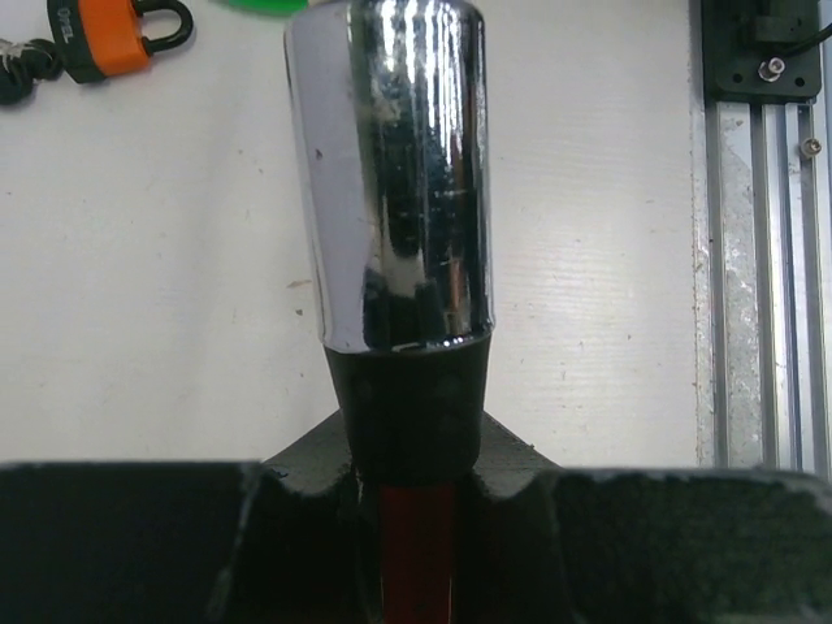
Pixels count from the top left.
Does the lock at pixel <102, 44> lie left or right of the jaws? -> My answer: left.
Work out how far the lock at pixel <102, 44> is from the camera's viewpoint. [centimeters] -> About 28.0 centimeters from the camera.
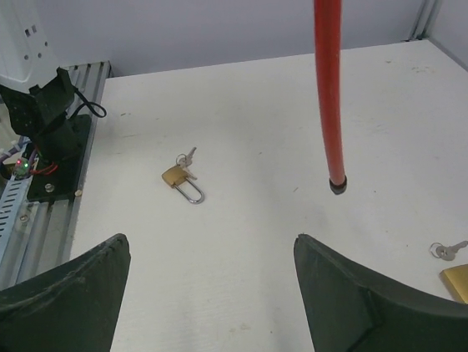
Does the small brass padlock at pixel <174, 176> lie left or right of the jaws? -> My answer: left.
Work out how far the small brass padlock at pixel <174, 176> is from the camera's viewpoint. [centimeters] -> About 46.6 centimeters from the camera.
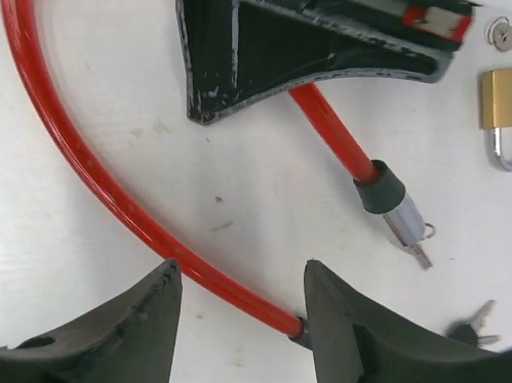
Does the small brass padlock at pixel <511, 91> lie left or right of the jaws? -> My answer: right.
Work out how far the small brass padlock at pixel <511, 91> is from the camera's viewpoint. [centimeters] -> About 26.9 centimeters from the camera.
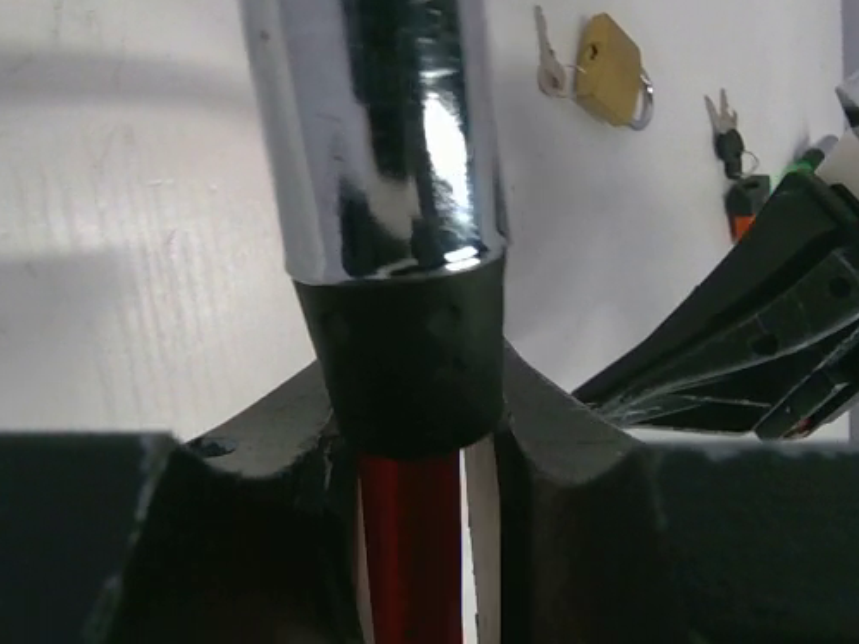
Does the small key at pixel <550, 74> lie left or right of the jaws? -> My answer: right.
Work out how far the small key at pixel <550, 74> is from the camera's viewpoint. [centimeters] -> About 33.7 centimeters from the camera.
